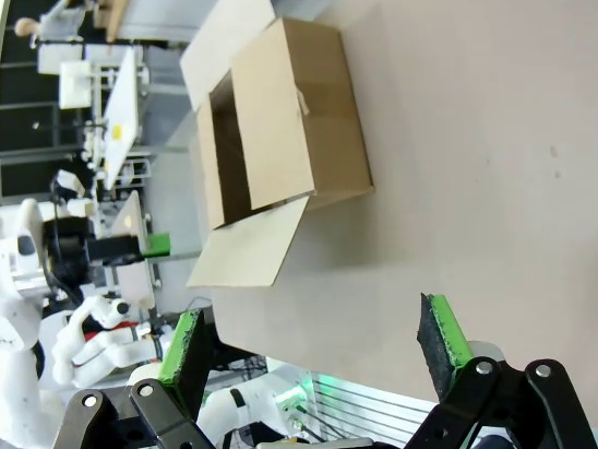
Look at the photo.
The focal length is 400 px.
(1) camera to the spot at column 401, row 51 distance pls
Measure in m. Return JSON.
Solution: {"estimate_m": 0.463}
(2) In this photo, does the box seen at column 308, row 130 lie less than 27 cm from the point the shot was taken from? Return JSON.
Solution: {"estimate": false}
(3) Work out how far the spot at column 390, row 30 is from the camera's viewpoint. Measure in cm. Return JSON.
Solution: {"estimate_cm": 47.0}
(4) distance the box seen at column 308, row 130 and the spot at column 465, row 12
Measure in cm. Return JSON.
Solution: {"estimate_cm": 23.7}
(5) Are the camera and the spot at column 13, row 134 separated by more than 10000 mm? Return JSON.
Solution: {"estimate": false}
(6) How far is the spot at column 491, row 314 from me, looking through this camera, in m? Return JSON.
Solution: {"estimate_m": 0.406}
